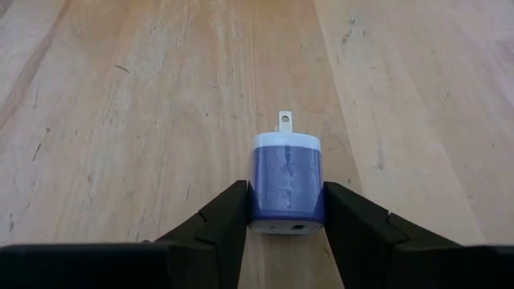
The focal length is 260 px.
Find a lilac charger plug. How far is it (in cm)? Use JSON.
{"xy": [287, 190], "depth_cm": 8.8}
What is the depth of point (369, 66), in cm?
15.9
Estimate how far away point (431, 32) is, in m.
0.17
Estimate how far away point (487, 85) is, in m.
0.15
